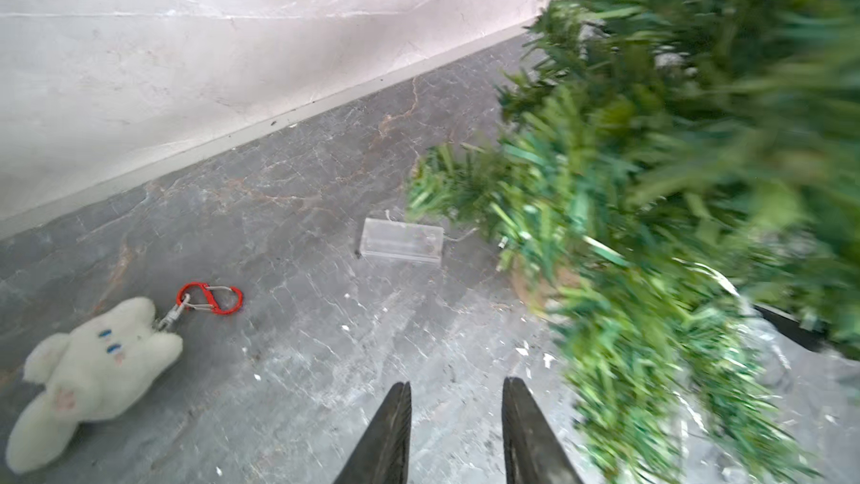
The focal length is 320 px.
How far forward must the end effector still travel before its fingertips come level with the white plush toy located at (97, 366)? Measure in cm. 8.7 cm
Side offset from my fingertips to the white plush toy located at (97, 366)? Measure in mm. left by 241 mm
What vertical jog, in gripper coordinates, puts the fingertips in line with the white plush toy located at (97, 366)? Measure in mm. down by 90 mm
